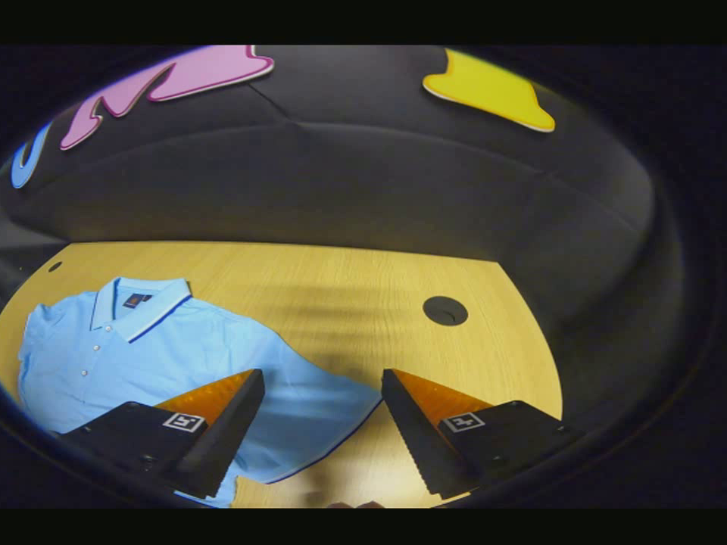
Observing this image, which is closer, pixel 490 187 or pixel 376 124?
pixel 376 124

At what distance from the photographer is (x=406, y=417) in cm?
9.5

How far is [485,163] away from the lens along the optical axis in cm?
23.1

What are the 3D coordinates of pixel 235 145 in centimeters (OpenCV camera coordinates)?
(-14.2, -18.2, 19.9)

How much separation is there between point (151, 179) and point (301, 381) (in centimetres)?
38.1

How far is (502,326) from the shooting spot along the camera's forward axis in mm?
273

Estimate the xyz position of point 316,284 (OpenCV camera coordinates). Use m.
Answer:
(-0.057, 0.017, 0.276)

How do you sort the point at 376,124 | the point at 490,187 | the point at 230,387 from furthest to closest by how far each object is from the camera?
the point at 490,187 → the point at 376,124 → the point at 230,387

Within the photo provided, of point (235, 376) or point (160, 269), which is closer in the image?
point (235, 376)

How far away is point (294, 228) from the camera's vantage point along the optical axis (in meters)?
0.326

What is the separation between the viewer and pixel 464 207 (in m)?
0.301

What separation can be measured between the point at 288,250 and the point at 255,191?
11.3 cm

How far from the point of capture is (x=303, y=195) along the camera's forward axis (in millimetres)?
281

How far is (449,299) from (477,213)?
0.157m

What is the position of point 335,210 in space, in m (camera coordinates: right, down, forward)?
(-0.036, -0.099, 0.306)

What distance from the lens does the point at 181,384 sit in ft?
0.417

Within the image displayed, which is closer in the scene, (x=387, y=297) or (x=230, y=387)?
(x=230, y=387)

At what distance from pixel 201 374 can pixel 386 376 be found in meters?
0.161

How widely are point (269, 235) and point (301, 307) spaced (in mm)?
159

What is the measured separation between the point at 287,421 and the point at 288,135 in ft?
1.060

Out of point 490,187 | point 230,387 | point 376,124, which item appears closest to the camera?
point 230,387

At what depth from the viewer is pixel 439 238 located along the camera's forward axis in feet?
1.161

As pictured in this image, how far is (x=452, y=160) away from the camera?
9.32 inches
